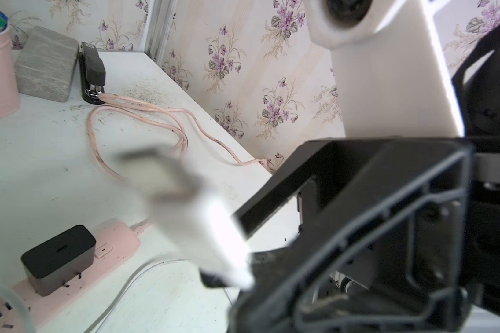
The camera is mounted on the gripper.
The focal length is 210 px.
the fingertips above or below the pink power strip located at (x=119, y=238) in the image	Below
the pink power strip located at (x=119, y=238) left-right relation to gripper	Left
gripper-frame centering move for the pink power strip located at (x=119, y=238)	18.0 cm to the left; 10.6 cm down
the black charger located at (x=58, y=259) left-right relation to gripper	Left
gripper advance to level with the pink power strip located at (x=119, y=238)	14.0 cm
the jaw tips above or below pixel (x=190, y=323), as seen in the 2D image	Above
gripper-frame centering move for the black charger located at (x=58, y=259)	18.2 cm to the left; 6.4 cm down
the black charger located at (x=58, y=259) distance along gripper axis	7.1 cm
